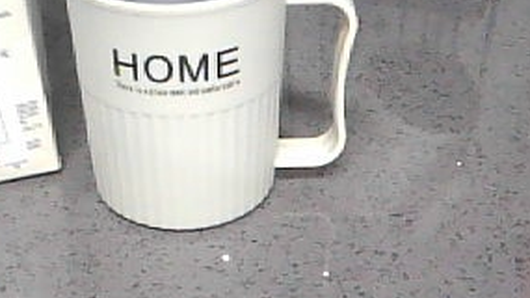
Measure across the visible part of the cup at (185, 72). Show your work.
Actual size ≈ 10.5 cm
Edges: (81, 89), (353, 45)
Size in pixels = √((353 - 81)² + (89 - 45)²) = 276 px
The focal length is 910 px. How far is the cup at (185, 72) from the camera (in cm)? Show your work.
Distance from the camera = focal length × actual size / size in pixels = 910 × 10.5 / 276 = 34.6 cm
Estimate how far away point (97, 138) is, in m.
0.357
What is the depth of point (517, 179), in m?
0.391
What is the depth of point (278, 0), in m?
0.325
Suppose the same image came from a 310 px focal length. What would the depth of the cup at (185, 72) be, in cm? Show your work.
Distance from the camera = focal length × actual size / size in pixels = 310 × 10.5 / 276 = 11.8 cm
